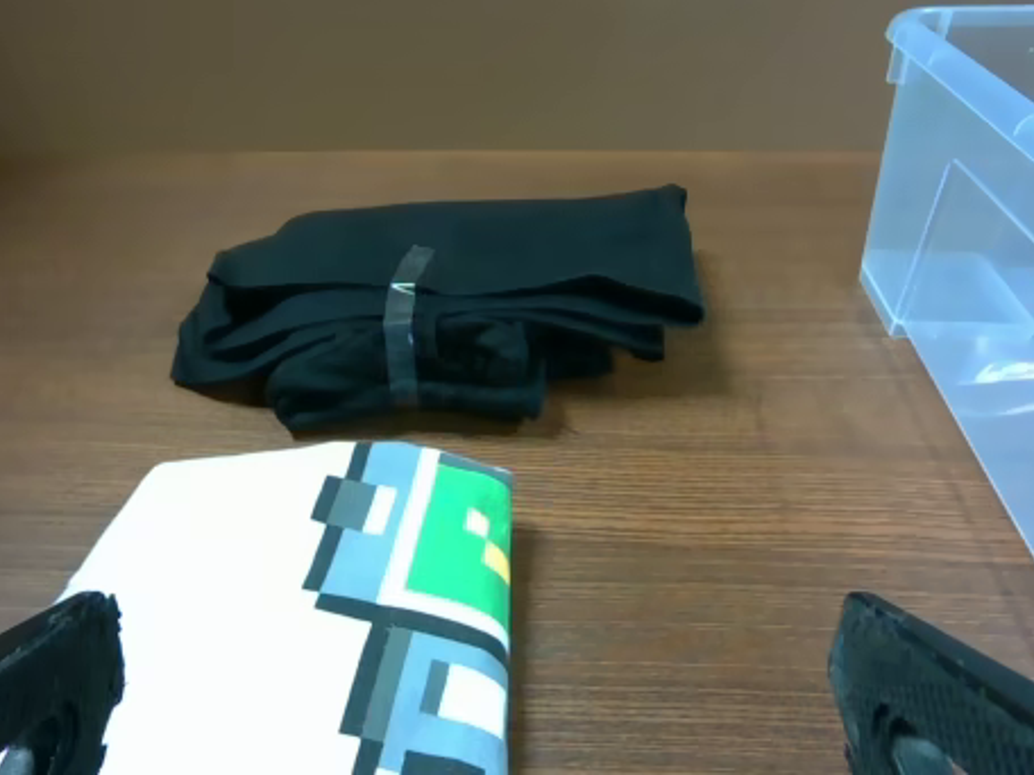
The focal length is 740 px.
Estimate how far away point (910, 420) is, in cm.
32.6
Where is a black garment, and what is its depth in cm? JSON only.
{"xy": [434, 311], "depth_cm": 32.8}
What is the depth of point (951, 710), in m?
0.07
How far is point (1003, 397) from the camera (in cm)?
28.3
